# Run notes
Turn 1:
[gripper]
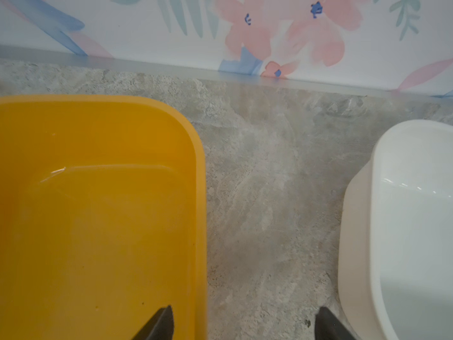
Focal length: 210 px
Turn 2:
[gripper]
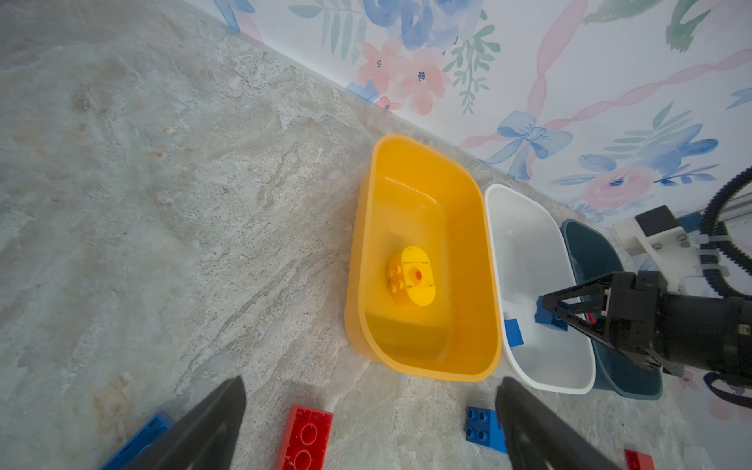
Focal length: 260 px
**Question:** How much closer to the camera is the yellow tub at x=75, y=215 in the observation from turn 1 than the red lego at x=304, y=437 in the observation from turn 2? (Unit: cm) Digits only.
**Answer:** 3.1

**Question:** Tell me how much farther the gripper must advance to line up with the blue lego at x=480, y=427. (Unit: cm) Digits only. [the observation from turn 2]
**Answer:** 10.2

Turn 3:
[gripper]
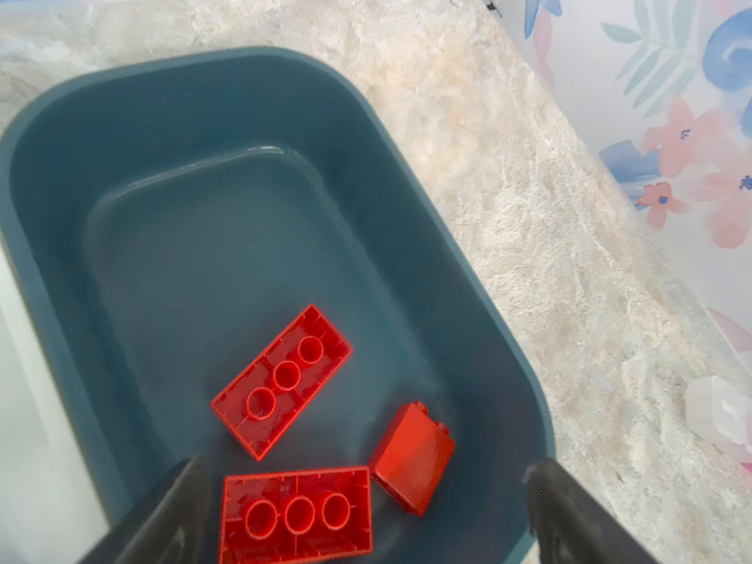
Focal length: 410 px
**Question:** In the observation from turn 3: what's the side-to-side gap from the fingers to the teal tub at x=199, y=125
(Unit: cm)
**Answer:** left: 8.7

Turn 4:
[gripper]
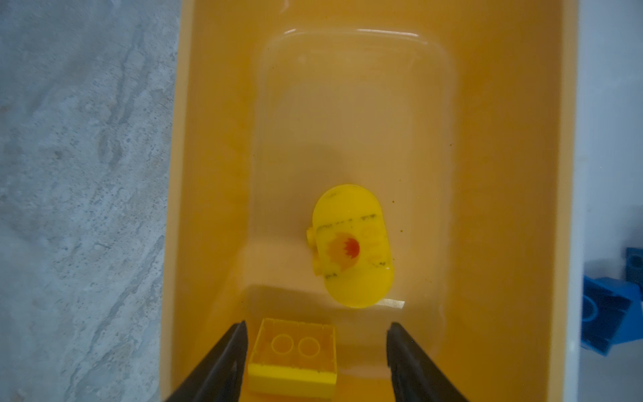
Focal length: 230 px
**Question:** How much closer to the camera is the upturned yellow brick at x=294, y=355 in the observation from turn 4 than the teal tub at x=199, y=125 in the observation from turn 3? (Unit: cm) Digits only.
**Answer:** 9.2

